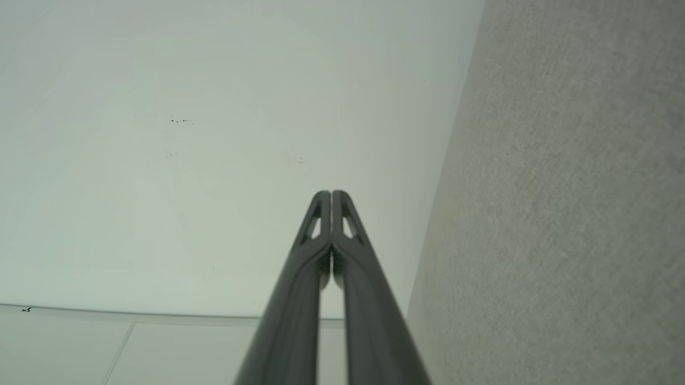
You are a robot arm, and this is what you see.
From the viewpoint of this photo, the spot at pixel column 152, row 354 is 80.8 centimeters away.
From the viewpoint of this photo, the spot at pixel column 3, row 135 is 58.6 centimeters away.
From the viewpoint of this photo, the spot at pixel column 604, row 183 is 16.0 centimeters away.
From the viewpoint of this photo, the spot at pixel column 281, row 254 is 84.2 centimeters away.
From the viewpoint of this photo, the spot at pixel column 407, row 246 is 81.1 centimeters away.
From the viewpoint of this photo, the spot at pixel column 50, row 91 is 56.8 centimeters away.
